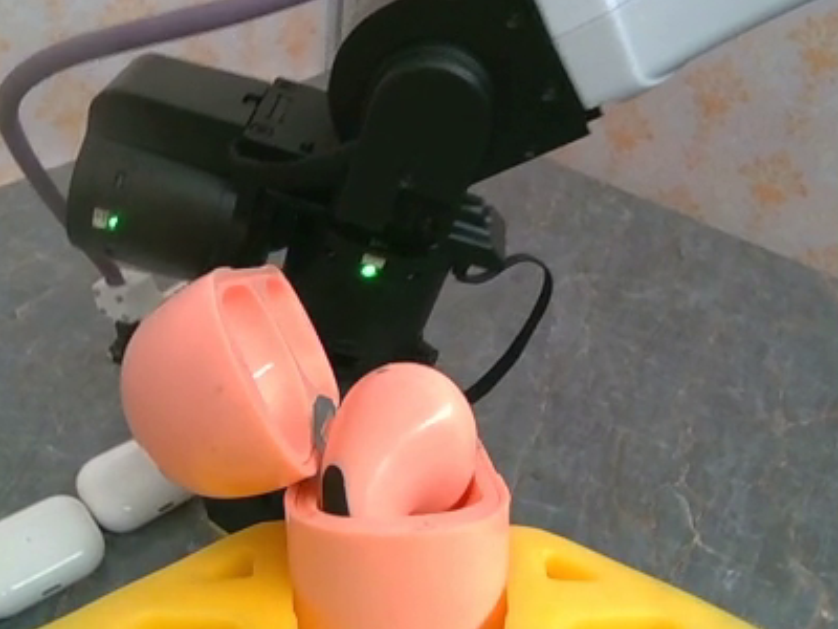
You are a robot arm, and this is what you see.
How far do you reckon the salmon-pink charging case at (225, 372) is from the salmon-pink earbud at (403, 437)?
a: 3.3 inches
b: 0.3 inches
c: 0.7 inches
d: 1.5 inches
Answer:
c
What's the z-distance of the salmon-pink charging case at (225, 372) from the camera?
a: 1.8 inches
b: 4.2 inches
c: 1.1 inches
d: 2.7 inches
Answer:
d
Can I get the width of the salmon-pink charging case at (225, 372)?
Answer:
0.8 inches
